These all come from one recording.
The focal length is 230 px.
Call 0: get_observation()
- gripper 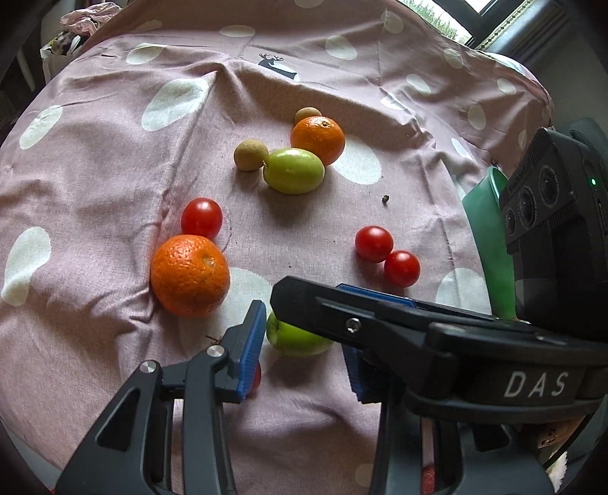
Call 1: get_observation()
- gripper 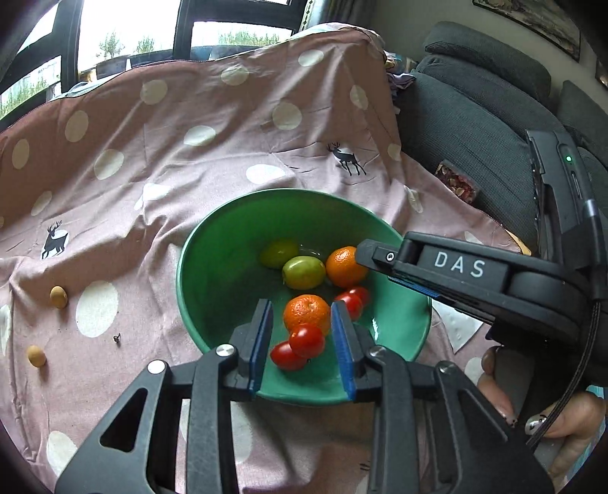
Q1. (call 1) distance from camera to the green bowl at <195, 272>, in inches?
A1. 7 inches.

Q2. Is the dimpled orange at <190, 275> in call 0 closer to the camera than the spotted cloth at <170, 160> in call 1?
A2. Yes.

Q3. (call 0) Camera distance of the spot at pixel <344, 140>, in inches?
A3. 7 inches.

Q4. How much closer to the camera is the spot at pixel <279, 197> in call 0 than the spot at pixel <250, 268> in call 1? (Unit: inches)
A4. 3 inches.

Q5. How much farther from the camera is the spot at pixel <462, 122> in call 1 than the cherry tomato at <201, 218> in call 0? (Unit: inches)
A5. 15 inches.

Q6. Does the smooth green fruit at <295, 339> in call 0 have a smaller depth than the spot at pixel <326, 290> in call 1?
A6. Yes.

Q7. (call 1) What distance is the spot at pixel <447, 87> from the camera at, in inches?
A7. 21 inches.

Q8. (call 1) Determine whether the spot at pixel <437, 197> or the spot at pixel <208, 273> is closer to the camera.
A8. The spot at pixel <208, 273>.

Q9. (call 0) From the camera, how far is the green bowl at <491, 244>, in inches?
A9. 7 inches.

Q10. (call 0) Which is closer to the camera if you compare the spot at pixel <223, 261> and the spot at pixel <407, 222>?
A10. The spot at pixel <223, 261>.

